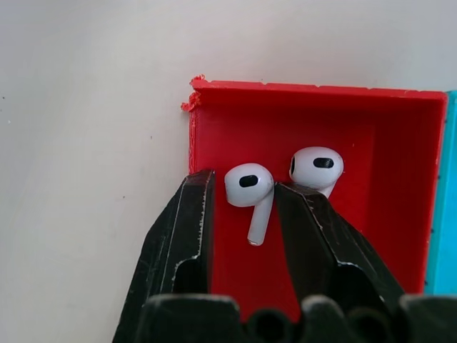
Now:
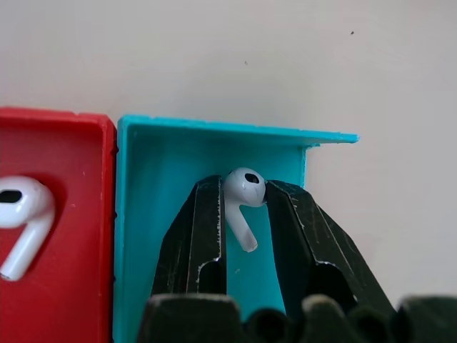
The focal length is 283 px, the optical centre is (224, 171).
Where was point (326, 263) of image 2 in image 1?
on the gripper
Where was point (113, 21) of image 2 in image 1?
out of view
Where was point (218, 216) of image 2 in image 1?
on the gripper
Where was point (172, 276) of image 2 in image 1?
on the gripper
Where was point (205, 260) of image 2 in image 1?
on the gripper
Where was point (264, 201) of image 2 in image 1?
on the gripper
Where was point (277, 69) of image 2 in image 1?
out of view
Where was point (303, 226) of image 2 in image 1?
on the gripper
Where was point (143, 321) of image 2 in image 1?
on the gripper
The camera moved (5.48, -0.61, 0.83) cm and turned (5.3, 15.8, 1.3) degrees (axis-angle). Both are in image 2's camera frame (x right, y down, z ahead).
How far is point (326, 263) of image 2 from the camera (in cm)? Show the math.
Match in image 1: it moves with the camera, so can't triangulate
Estimated depth ~ 6.1 cm
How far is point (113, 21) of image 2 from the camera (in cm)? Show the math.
Match in image 1: out of view, so can't triangulate
Estimated depth ~ 10.0 cm
